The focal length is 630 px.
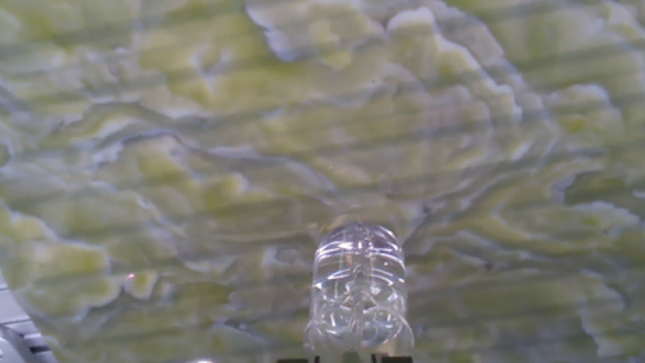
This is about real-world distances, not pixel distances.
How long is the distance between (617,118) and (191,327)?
40.0cm

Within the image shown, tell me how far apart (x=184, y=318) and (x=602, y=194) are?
0.37 m

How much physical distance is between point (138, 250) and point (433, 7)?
0.31 meters

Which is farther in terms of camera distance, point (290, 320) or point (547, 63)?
point (290, 320)

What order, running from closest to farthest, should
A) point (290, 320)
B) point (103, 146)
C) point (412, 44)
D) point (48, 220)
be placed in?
1. point (412, 44)
2. point (103, 146)
3. point (48, 220)
4. point (290, 320)

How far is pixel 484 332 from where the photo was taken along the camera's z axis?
0.57 meters

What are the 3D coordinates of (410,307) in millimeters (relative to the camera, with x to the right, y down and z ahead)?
(78, 113, 560)

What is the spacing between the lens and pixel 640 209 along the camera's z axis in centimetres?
49.3

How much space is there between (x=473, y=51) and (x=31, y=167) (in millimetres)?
340

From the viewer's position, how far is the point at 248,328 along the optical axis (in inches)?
22.90

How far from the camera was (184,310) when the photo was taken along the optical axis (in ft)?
1.88

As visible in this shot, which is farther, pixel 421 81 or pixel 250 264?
pixel 250 264

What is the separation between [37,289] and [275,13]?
0.33m

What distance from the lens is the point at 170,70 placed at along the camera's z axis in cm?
44.9

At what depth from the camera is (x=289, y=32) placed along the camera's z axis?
0.43 meters

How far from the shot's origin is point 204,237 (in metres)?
0.53

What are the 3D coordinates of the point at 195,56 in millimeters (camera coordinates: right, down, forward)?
(-87, -85, 442)

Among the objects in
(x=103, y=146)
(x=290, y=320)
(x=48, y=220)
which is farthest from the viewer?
(x=290, y=320)

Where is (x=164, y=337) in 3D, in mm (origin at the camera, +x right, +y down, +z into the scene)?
(-145, 143, 591)

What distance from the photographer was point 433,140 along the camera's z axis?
0.47 metres

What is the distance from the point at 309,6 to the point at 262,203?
6.43 inches

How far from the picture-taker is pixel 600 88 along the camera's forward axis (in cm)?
44.1

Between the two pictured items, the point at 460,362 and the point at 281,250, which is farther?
the point at 460,362
